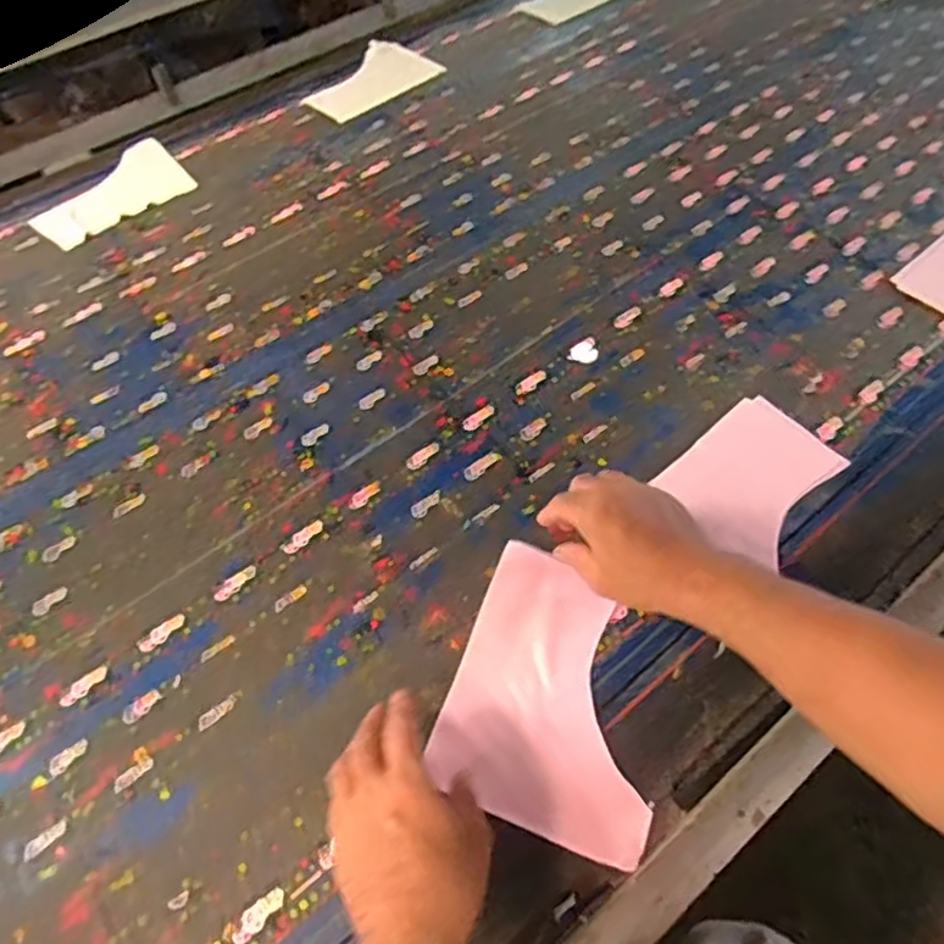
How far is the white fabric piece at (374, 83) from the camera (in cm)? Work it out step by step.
Edge pixels: (302, 105), (446, 71)
Real span ≈ 25.4 cm
Apparent span = √((446 − 302)² + (105 − 71)²) = 148 px
Focal length ≈ 690 px
Distance = focal length × real span / apparent span = 690 × 25.4 / 148 = 118.4 cm
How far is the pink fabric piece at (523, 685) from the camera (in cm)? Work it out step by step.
Edge pixels: (611, 601), (521, 828)
Real span ≈ 20.7 cm
Apparent span = √((611 − 521)² + (828 − 601)²) = 244 px
Distance = focal length × real span / apparent span = 690 × 20.7 / 244 = 58.5 cm
